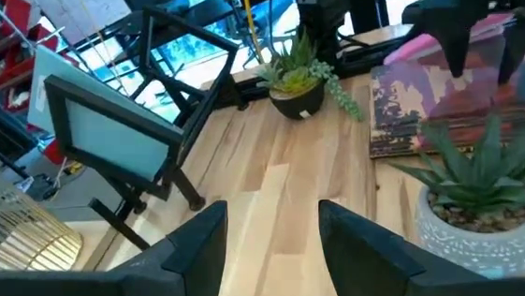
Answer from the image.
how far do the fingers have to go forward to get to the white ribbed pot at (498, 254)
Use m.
Roughly 0.114 m.

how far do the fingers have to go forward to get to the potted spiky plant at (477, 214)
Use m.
Roughly 0.142 m.

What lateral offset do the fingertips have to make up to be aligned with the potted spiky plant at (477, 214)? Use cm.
Right 20.0 cm.

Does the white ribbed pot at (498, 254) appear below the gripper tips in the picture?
Yes.

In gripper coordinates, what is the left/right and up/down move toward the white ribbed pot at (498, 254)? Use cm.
Right 20.2 cm, down 9.8 cm.

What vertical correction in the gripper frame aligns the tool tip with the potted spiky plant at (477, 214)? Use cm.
Down 7.6 cm.

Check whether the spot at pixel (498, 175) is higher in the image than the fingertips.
Yes.

